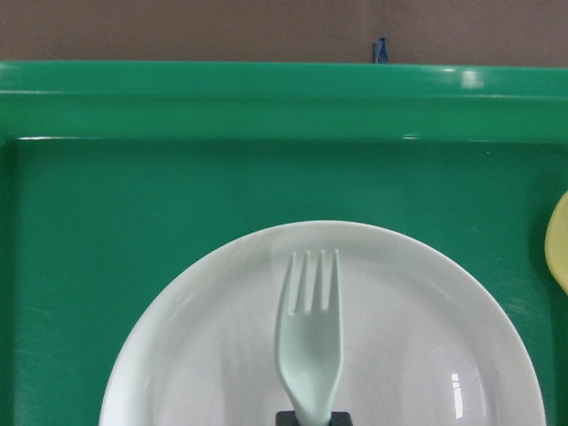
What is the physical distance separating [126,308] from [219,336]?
0.045m

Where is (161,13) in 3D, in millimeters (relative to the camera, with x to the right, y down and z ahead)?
(-59, -97, 197)

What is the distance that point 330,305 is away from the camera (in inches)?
6.52

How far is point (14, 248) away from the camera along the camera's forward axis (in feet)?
0.614

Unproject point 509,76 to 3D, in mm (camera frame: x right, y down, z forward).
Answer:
(92, -57, 169)

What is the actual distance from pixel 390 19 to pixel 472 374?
0.171 metres

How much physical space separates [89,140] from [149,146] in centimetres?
2.8

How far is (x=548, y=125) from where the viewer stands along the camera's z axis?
0.188m

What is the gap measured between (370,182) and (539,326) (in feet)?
0.346

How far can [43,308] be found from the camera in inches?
7.36

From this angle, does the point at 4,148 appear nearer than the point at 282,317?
No

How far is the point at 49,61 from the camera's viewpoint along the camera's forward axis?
0.530 ft

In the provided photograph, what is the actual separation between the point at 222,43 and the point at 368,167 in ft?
0.301

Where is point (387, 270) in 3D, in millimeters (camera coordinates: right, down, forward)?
(47, 25, 187)

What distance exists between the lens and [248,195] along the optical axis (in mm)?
193

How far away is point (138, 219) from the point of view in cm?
19.1

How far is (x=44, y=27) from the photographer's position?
0.195m

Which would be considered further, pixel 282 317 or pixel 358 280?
pixel 358 280

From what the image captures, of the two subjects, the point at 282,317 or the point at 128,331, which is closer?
the point at 282,317

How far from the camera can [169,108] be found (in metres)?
0.172

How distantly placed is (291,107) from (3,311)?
15.7cm
